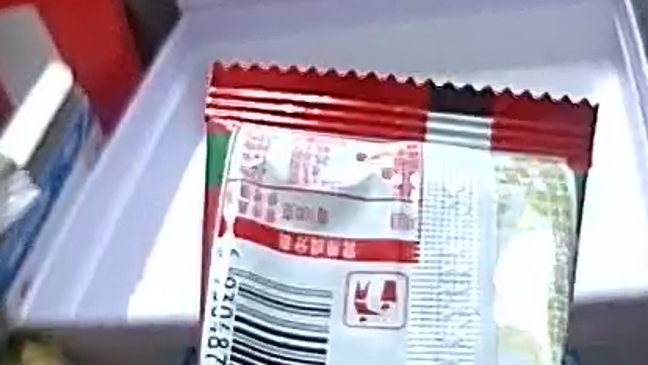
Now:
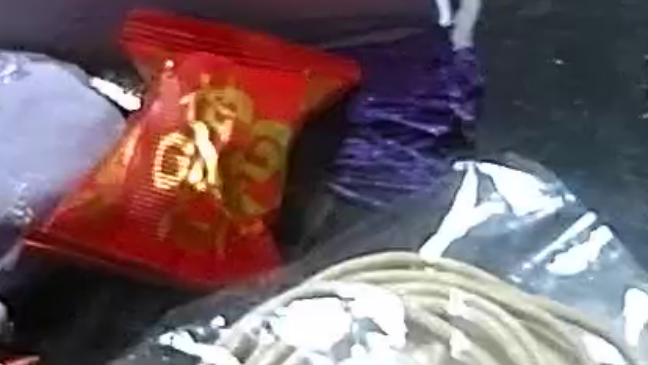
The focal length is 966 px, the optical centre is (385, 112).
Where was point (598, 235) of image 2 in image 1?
out of view
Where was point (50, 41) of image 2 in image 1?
out of view
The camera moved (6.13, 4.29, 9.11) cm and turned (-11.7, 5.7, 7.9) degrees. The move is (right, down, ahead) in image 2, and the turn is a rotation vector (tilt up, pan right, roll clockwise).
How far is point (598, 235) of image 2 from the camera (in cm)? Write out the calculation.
In image 1: out of view, so can't triangulate
Depth ≈ 17.3 cm
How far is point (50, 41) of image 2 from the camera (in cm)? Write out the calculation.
In image 1: out of view, so can't triangulate
Depth ≈ 22.0 cm
